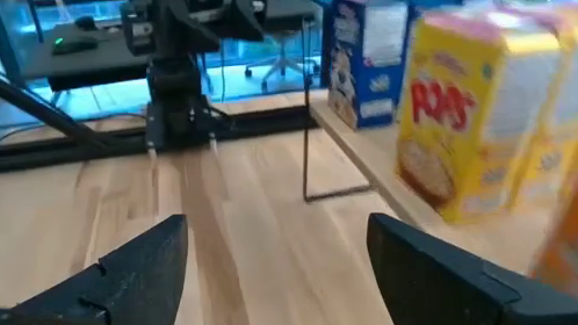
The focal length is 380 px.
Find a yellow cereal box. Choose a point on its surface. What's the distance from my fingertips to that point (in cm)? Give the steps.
Where the fingertips would meet: pixel (282, 228), depth ≈ 10.9 cm
Yellow cereal box: pixel (483, 65), depth ≈ 20.6 cm
Forward = object depth − fingertip depth = 20.6 − 10.9 = 9.7 cm
Right of the fingertips ≈ 12.1 cm
Down from the fingertips ≈ -7.3 cm
Distance = √(forward² + right² + down²) = √(9.7² + 12.1² + (-7.3)²) = 17.1 cm
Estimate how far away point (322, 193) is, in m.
0.54
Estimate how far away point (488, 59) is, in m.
0.20
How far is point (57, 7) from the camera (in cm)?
303.7
